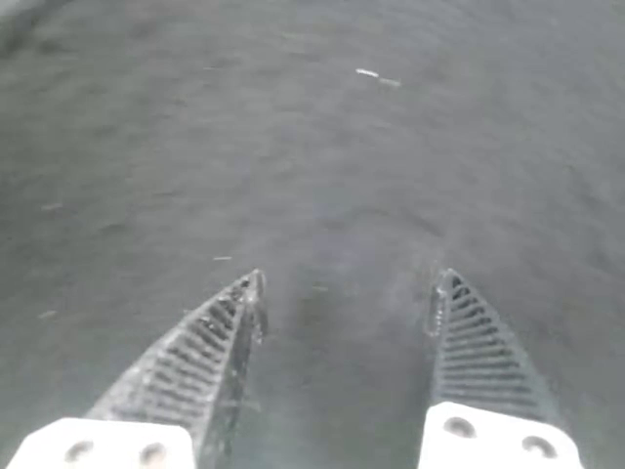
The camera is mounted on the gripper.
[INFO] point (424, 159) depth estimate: 153 millimeters.
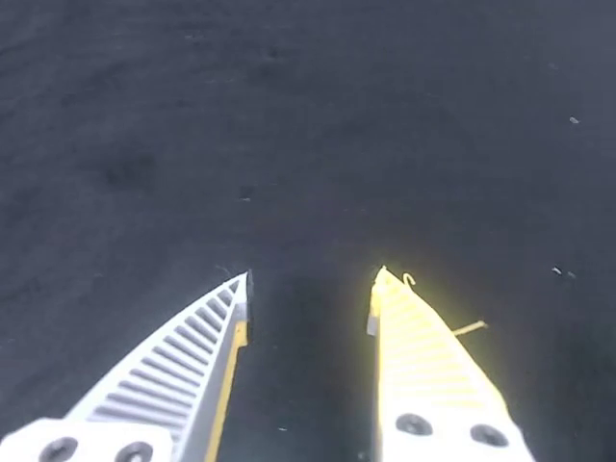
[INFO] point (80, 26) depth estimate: 175 millimeters.
